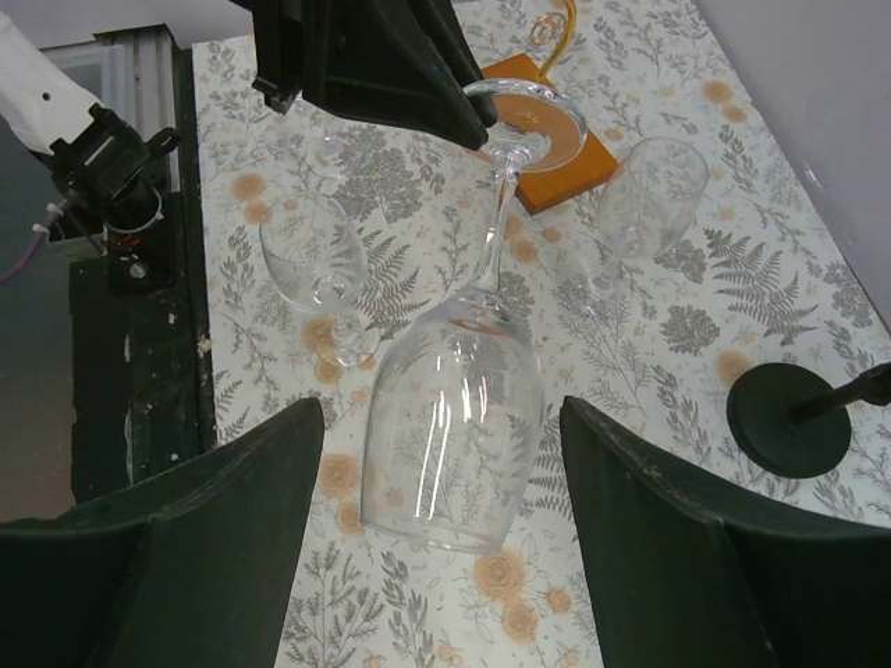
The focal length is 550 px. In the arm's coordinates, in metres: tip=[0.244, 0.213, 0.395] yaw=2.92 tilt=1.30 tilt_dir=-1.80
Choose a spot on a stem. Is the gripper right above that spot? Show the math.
Stem: at (508, 163)
Where the gripper would land: (439, 463)
Error right in the picture ~ 0.033 m
Error up in the picture ~ 0.145 m
Picture right, in the arm's axes = (cos(yaw), sin(yaw)) = (cos(2.92), sin(2.92)) = (-0.976, 0.220)
Picture up, in the arm's axes = (-sin(yaw), cos(yaw)) = (-0.220, -0.976)
Move = error right * picture right + error up * picture up = 0.033 * (-0.976, 0.220) + 0.145 * (-0.220, -0.976) = (-0.064, -0.134) m
New position = tip + move = (0.244, 0.213) + (-0.064, -0.134) = (0.180, 0.079) m
Distance to move = sqrt((-0.064)**2 + (-0.134)**2) = 0.148 m
Lined up (within 0.02 m)? 0.148 >= 0.02, so no
